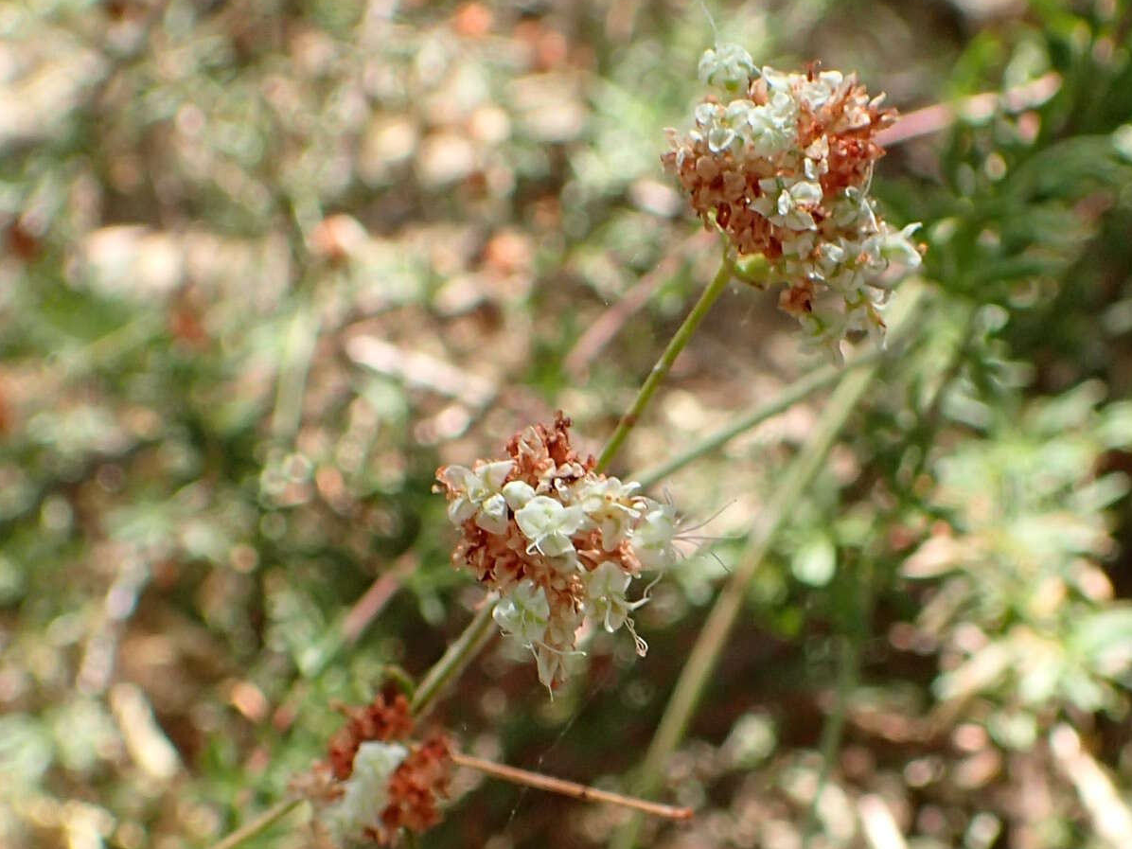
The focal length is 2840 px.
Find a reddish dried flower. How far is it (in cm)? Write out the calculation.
Pixel: (793, 188)
Opposite edges: (716, 48), (872, 331)
Size in pixels = √((872 - 716)² + (331 - 48)²) = 323 px
True size ≈ 2.2 cm
Distance = focal length × true size / size in pixels = 2840 × 2.2 / 323 = 19.3 cm
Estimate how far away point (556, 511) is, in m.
0.187
